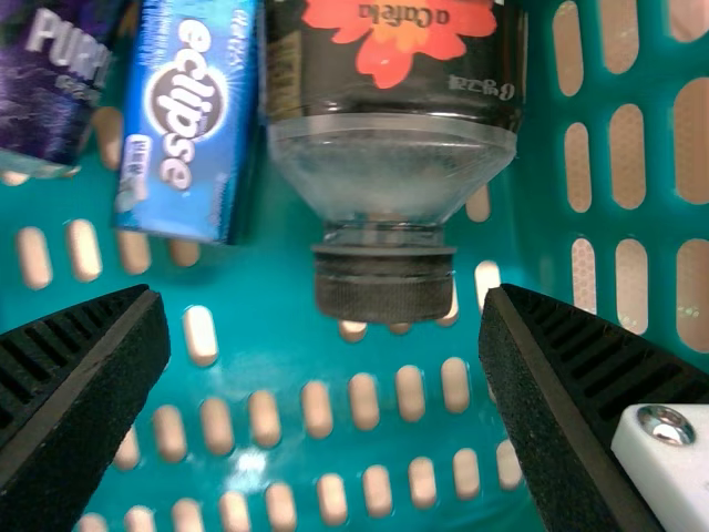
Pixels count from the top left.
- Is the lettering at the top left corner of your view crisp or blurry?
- Somewhat blurry.
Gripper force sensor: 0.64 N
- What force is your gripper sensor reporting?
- My gripper force sensor is reporting 0.64 N.
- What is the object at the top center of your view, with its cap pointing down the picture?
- It is a clear bottle with a black label and a dark cap.
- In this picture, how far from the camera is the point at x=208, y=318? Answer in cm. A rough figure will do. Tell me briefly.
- It's roughly 16 cm from the lens.
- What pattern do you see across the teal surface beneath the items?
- It has rows of elongated, rounded slots.
